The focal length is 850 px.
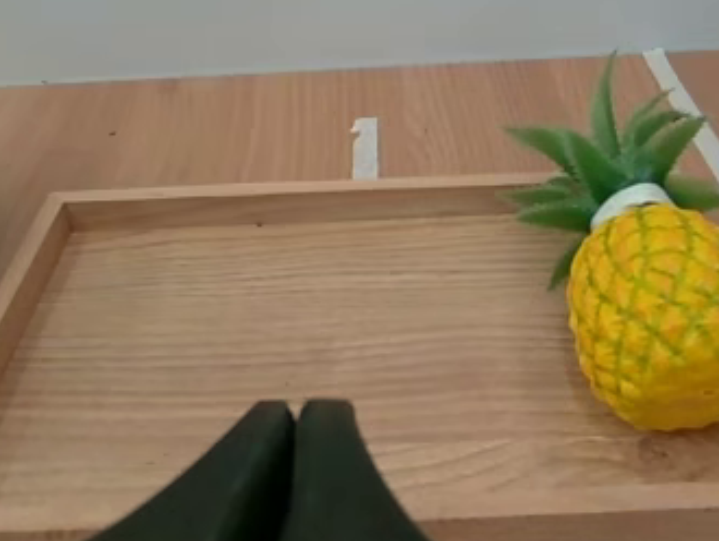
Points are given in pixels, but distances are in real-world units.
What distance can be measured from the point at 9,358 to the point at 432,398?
148mm

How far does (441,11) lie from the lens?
0.455 meters

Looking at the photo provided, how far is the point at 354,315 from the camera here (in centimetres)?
30.9

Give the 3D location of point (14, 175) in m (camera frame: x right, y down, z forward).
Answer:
(-0.167, -0.047, 0.414)

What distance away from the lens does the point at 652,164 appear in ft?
0.905

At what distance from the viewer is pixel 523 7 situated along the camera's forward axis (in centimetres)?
45.2

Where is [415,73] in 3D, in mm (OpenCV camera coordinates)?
(31, -111, 468)

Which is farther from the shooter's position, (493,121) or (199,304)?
(493,121)

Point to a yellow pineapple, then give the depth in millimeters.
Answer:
(676, 310), 224 millimeters

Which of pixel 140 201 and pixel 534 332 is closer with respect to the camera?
pixel 534 332

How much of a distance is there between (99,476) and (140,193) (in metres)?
0.131

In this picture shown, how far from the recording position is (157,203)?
1.149 feet

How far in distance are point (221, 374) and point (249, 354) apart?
12 mm

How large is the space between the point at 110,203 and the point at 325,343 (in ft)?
0.384

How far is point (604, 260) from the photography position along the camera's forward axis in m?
0.248

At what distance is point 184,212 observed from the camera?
1.155 feet

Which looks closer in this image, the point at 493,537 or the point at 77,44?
the point at 493,537

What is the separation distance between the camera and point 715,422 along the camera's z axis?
0.805 feet
